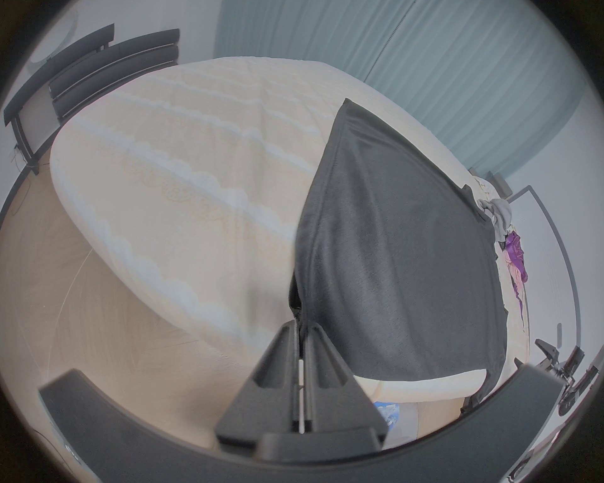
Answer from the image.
Prompt: Point (193, 304) or point (380, 179): which one is farther away from the camera?
Options: point (193, 304) | point (380, 179)
Response: point (380, 179)

Prompt: Can you tell me which is farther away, point (329, 148) or point (182, 281)?
Options: point (182, 281) | point (329, 148)
Response: point (329, 148)

Prompt: depth of point (186, 232)
Options: 2.5 centimeters | 4.8 centimeters | 9.4 centimeters | 1.3 centimeters
Response: 9.4 centimeters

Prompt: Is point (233, 265) in excess of 6 centimeters from the lens?
Options: Yes | No
Response: Yes

Prompt: What's the camera's distance to point (276, 170)?
Options: 23.6 centimeters | 39.8 centimeters | 14.0 centimeters | 8.3 centimeters
Response: 14.0 centimeters

Prompt: need distance point (186, 232) to point (276, 170)
Options: 9.1 centimeters | 4.6 centimeters | 17.9 centimeters | 2.4 centimeters
Response: 9.1 centimeters

